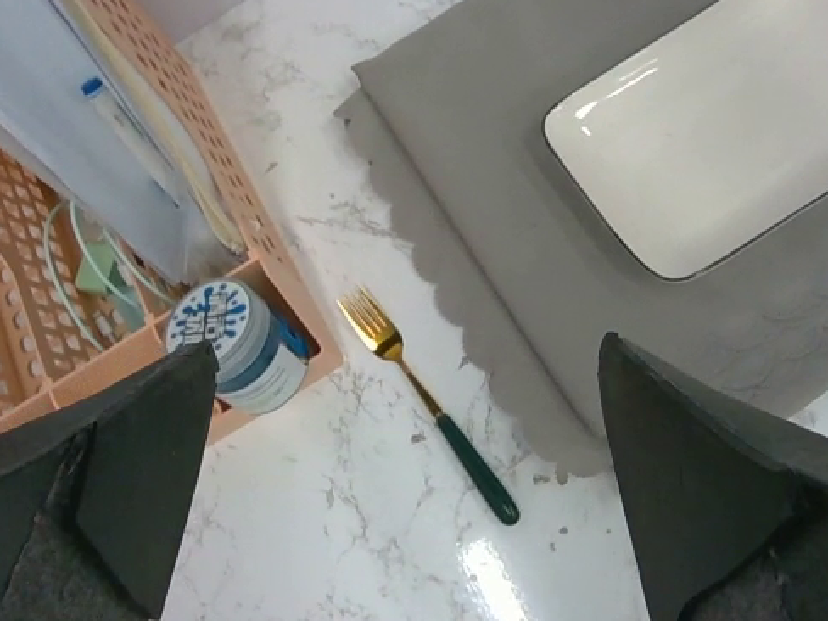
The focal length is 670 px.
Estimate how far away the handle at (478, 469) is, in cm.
42.0
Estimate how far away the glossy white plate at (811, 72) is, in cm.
46.8
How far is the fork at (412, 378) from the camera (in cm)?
46.5
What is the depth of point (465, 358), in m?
0.463
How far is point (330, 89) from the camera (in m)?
0.556
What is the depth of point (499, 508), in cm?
41.9
